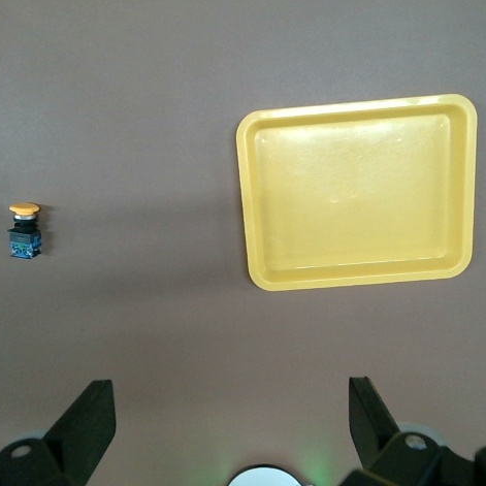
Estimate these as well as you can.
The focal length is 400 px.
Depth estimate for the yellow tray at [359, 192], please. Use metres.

0.594

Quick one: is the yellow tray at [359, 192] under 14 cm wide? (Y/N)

N.

